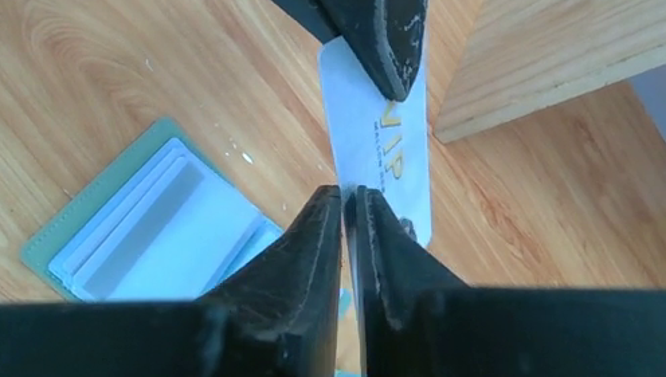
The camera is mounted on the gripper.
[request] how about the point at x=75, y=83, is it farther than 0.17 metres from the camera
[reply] Yep.
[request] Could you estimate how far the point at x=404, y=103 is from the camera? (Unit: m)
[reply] 0.164 metres.
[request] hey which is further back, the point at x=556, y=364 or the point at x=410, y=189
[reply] The point at x=410, y=189.
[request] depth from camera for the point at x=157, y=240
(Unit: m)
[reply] 0.303 metres.
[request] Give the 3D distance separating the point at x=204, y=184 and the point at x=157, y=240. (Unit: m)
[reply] 0.041 metres.
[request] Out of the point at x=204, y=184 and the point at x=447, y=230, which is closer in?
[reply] The point at x=204, y=184.
